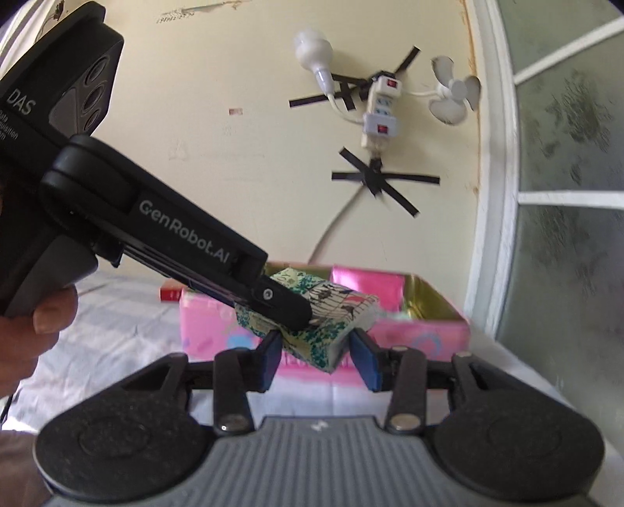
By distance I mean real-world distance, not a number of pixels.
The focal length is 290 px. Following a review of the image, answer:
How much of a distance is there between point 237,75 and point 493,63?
1.974 feet

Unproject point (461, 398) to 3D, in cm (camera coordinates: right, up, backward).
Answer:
(3.9, -3.5, -6.7)

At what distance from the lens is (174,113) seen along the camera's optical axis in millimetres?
546

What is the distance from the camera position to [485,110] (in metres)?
0.505

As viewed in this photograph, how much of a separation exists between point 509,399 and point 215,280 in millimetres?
100

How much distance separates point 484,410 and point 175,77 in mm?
788

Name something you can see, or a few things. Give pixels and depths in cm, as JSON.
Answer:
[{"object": "power strip", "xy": [380, 113], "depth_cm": 50.9}]

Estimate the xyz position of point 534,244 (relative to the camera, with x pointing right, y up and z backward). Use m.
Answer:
(0.409, 0.047, -0.440)

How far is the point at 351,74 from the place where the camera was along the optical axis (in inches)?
20.84

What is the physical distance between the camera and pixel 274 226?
23.41 inches

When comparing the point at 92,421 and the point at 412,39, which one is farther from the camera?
the point at 412,39

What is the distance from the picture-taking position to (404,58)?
518 millimetres

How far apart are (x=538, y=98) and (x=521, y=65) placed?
4.23 inches

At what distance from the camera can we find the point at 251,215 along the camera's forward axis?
0.591 m

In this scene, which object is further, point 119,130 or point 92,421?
point 119,130

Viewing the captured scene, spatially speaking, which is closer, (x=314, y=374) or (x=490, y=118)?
(x=314, y=374)

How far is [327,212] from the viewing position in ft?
1.929

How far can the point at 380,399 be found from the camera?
245 mm
